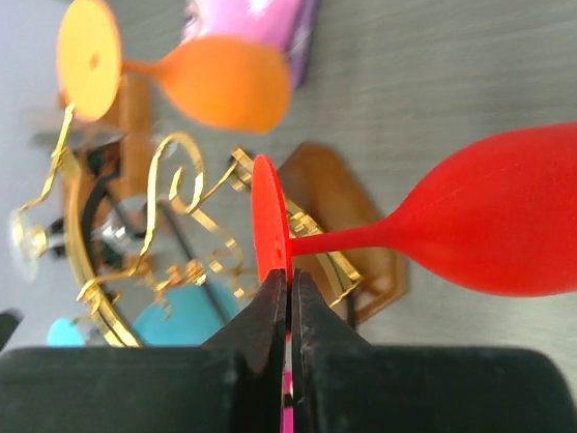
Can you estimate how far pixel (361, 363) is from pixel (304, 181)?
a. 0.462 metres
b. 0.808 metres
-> a. 0.462 metres
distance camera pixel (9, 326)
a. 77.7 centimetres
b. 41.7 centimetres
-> b. 41.7 centimetres
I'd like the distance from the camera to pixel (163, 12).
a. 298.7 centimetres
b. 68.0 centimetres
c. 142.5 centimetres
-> b. 68.0 centimetres
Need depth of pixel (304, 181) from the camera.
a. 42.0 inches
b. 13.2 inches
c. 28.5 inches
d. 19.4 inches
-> d. 19.4 inches
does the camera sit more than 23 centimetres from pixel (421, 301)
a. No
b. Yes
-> b. Yes
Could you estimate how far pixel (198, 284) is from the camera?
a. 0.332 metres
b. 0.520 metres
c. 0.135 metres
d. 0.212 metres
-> a. 0.332 metres
